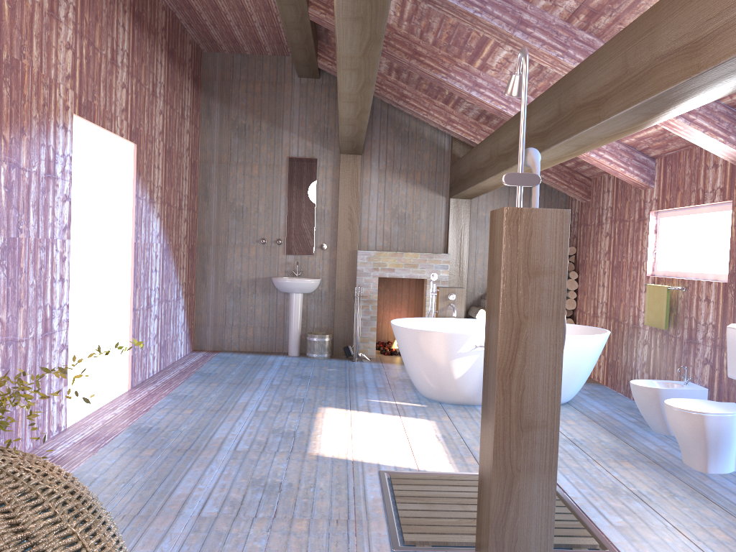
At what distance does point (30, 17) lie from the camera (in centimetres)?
370

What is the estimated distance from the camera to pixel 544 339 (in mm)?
2469

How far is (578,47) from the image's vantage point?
13.5 feet

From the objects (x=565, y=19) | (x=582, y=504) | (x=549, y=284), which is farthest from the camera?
(x=565, y=19)

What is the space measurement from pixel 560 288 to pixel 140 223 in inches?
170

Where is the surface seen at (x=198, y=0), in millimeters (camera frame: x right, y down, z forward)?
(-1629, -2642, 6109)

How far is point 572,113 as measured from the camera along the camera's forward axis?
3640 millimetres

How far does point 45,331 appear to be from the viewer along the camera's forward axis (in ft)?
13.2

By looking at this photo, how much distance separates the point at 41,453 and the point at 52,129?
1998 millimetres

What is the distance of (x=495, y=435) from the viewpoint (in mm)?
2479

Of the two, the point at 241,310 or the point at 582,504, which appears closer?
the point at 582,504

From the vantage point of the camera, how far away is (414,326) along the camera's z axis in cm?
624

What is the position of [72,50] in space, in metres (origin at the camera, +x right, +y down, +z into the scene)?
(-1.97, -1.51, 4.26)

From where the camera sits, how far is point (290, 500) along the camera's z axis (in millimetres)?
3258

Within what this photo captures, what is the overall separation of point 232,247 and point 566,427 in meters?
4.60

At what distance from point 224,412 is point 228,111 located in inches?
166

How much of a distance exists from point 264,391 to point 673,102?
413cm

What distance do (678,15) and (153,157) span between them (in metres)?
4.80

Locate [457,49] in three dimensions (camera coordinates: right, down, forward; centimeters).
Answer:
(76, -193, 544)

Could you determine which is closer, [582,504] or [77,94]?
[582,504]

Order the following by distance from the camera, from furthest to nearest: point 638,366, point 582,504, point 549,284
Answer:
1. point 638,366
2. point 582,504
3. point 549,284

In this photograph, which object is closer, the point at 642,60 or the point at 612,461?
the point at 642,60

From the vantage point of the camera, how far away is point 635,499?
3.45 meters
